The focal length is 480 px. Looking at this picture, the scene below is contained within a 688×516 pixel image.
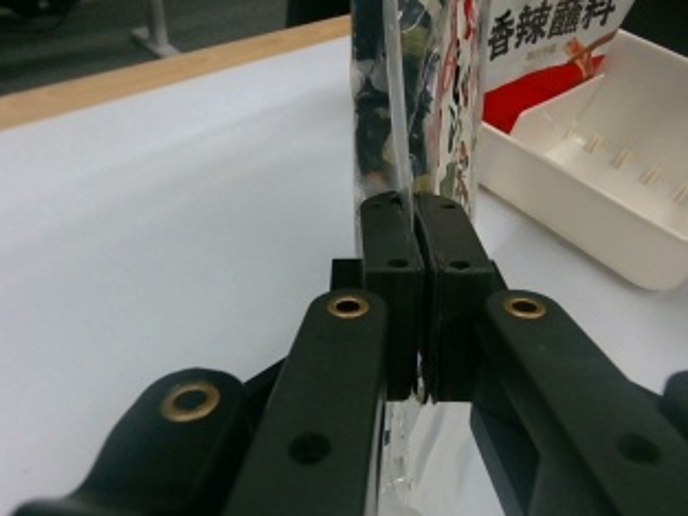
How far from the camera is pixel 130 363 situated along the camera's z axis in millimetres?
220

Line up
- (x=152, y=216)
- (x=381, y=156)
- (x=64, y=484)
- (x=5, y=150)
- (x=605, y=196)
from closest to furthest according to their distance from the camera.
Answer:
(x=381, y=156) < (x=64, y=484) < (x=605, y=196) < (x=152, y=216) < (x=5, y=150)

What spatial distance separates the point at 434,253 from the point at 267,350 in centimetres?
15.7

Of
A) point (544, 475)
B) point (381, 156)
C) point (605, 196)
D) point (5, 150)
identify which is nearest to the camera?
point (544, 475)

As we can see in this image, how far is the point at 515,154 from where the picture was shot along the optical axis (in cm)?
29.7

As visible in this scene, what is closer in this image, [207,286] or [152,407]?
[152,407]

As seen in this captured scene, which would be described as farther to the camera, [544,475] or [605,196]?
[605,196]

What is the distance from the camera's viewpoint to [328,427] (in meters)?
0.06

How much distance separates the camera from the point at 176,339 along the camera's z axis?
0.760 ft

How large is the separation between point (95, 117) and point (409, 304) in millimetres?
333

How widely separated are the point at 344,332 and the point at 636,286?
289 millimetres

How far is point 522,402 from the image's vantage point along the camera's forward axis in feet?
0.21

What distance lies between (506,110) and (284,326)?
21.2cm

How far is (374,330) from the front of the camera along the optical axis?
0.236 feet

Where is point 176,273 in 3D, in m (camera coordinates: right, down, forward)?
(-0.088, 0.008, 0.258)

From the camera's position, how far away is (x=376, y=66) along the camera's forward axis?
115mm

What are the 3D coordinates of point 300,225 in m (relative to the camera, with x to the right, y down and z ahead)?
(-0.026, -0.020, 0.294)

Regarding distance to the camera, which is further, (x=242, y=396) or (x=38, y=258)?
(x=38, y=258)

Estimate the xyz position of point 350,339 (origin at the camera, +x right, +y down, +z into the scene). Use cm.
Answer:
(0.1, 1.2, 7.0)

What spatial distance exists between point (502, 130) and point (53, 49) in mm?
1874

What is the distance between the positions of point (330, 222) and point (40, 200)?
6.53 inches

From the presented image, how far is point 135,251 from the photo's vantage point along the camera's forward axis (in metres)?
0.27

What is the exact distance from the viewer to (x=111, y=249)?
26.5cm
